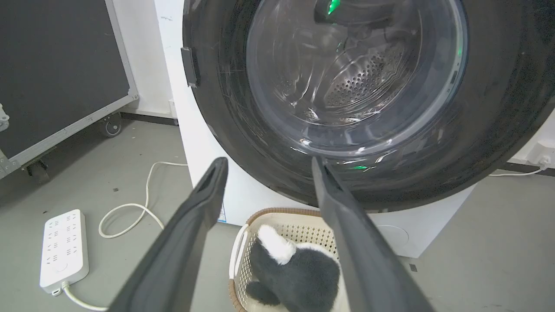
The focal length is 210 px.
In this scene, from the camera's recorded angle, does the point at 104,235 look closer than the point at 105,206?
Yes

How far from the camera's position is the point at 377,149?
385 millimetres

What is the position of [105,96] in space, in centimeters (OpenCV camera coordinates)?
(-75.8, -24.7, 92.3)

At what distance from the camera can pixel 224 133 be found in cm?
39.6

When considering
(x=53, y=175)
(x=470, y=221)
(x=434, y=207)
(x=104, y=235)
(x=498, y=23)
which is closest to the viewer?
(x=498, y=23)

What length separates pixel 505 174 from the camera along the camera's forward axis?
0.879 metres

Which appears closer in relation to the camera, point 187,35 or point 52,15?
point 187,35

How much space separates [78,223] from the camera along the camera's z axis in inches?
23.84

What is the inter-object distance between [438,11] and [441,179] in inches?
9.83

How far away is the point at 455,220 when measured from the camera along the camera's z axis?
0.681m

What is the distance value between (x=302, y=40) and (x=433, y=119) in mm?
244

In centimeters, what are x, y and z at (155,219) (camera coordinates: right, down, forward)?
(-37.3, 21.0, 65.5)

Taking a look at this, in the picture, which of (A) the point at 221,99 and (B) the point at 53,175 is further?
(B) the point at 53,175

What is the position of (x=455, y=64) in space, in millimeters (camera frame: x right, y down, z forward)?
(261, -126, 293)

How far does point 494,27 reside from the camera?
0.236 meters

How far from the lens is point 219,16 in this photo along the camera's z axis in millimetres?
304

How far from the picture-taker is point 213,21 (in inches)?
12.10

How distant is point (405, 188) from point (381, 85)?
184 millimetres

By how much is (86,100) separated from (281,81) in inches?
35.93

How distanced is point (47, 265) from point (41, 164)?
1.478ft

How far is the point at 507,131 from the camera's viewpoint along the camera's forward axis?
273 millimetres

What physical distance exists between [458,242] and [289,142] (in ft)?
2.089

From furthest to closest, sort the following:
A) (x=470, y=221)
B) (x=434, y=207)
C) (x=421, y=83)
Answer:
(x=470, y=221), (x=434, y=207), (x=421, y=83)
